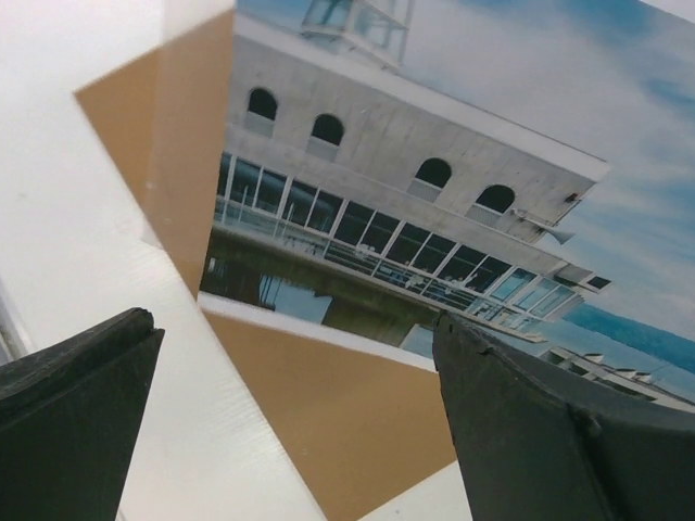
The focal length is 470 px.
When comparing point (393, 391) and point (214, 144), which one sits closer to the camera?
point (214, 144)

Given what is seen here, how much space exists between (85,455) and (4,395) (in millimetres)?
31

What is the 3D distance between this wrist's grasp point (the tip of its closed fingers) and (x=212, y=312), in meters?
0.23

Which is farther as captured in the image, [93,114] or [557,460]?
[93,114]

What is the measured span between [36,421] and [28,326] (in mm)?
324

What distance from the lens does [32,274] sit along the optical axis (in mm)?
339

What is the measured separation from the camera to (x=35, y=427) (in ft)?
0.26

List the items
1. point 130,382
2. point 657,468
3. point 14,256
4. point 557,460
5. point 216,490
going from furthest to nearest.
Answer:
point 216,490, point 14,256, point 130,382, point 557,460, point 657,468

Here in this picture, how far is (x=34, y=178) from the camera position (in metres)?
0.34

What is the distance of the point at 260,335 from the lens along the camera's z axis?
370 millimetres

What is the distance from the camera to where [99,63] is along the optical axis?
342mm

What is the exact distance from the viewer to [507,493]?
9.4 centimetres

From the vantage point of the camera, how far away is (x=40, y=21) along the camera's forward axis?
33.5 centimetres

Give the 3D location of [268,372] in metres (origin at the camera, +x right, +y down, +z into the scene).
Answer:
(-0.064, 0.090, 0.372)

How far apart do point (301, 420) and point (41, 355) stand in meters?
0.30

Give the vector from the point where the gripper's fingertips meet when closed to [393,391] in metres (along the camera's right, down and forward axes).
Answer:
(0.055, 0.089, 0.242)

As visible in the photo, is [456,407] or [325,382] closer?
[456,407]

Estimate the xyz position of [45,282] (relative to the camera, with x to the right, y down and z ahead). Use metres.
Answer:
(-0.233, 0.017, 0.341)

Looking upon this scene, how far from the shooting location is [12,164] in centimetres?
33.4

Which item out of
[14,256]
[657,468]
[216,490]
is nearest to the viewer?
[657,468]

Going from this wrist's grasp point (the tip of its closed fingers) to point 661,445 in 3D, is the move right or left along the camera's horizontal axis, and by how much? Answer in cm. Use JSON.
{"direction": "right", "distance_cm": 5.3}

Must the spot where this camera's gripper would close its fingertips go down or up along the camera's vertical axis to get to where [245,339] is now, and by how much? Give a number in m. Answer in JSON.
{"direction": "down", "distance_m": 0.044}

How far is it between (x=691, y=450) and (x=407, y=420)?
36.2 cm

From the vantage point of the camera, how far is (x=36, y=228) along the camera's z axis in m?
0.34

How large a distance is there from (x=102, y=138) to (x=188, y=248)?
105 millimetres

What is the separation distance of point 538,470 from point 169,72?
364 millimetres

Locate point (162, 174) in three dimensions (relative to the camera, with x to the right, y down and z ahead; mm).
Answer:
(-143, -66, 351)
